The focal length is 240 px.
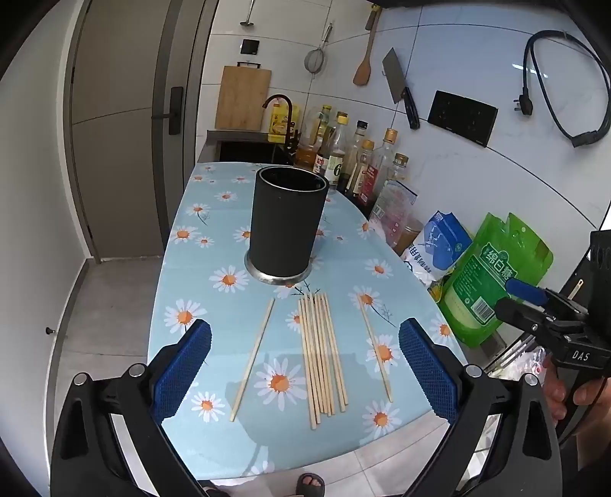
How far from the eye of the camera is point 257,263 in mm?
378

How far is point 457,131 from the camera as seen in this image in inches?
14.54

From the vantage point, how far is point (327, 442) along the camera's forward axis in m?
0.201

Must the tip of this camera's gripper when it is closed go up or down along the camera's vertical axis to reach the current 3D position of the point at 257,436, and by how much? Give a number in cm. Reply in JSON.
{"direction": "down", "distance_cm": 15.8}

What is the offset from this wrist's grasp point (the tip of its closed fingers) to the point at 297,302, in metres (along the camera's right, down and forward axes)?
(-0.014, 0.037, 0.231)

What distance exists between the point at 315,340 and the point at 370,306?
0.125 metres

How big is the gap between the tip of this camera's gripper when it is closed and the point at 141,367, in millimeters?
90

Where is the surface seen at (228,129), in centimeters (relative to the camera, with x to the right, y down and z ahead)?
(-42.8, -68.8, 110.4)

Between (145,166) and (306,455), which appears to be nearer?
(306,455)

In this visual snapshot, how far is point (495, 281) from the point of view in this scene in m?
0.302

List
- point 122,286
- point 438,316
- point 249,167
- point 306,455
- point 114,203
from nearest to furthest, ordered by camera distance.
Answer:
point 306,455, point 438,316, point 249,167, point 114,203, point 122,286

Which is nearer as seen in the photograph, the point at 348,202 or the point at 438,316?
the point at 438,316

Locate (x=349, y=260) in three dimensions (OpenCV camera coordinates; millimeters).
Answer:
(86, 8, 473)

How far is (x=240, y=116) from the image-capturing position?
1076 mm

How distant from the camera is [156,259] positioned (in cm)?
151.7

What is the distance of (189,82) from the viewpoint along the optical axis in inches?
34.37

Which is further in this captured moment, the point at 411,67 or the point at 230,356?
the point at 411,67

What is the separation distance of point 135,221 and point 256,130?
998 millimetres

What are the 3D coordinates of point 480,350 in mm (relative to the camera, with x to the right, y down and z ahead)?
(330, 179, 333)

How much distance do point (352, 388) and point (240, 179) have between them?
25.31 inches

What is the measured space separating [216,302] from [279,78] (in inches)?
48.56

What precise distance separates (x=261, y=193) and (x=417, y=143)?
0.427 m

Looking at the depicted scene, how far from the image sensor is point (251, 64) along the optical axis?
90.7 cm

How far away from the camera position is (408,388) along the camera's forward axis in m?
0.267

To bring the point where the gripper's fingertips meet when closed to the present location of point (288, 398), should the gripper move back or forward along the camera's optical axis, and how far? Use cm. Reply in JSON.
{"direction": "forward", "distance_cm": 10.9}

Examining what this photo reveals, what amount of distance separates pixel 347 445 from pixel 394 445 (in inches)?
2.38

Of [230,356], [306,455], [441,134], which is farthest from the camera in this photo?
[441,134]
